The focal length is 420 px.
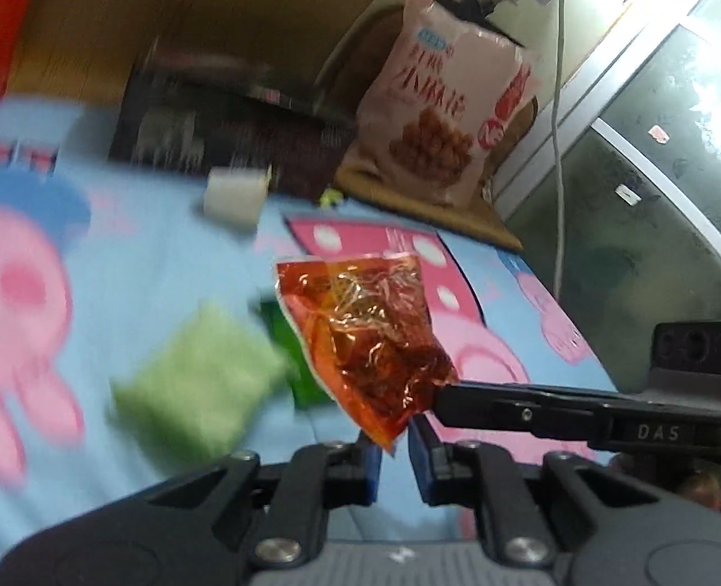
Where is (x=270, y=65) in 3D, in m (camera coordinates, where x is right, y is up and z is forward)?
(-0.108, 0.261, 0.423)

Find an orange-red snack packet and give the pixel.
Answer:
(369, 334)

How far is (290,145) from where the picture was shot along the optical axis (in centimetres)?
33.6

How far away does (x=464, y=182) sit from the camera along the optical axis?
539 mm

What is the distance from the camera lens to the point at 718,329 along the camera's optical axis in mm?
164

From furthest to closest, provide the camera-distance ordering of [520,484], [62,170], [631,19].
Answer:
[631,19] > [62,170] > [520,484]

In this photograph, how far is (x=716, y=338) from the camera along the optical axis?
0.164 m

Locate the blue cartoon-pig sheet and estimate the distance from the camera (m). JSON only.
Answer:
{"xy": [127, 261], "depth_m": 0.221}

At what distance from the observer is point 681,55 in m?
0.447

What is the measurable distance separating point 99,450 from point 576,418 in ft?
0.634

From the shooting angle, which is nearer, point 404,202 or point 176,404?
point 176,404

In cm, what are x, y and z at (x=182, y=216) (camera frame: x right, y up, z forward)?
(-12.7, 5.5, 27.6)

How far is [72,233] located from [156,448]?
14.5 cm

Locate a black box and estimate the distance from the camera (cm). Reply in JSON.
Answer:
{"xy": [234, 131], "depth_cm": 30.8}

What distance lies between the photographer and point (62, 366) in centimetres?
15.7

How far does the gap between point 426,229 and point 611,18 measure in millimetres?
538

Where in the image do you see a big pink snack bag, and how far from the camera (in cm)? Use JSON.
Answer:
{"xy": [442, 109], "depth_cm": 45.4}

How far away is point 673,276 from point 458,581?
627 mm

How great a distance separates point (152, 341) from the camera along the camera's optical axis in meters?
0.196

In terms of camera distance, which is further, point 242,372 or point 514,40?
point 514,40

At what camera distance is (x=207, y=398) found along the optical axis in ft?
0.547

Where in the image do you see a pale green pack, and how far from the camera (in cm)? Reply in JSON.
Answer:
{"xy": [200, 390], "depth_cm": 16.8}
